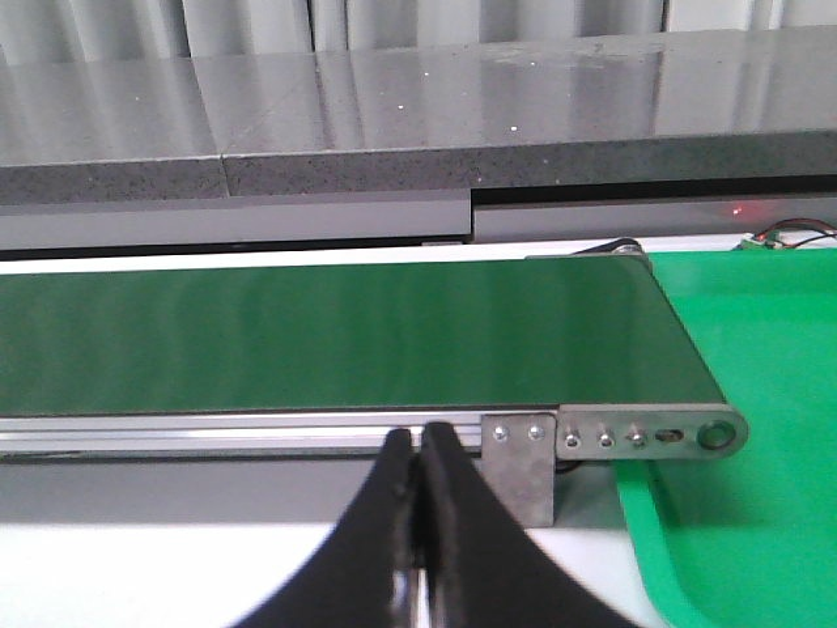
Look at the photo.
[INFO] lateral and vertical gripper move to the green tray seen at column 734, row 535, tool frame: 14 centimeters to the right / 14 centimeters down
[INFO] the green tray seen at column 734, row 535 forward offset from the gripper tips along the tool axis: 15 centimeters
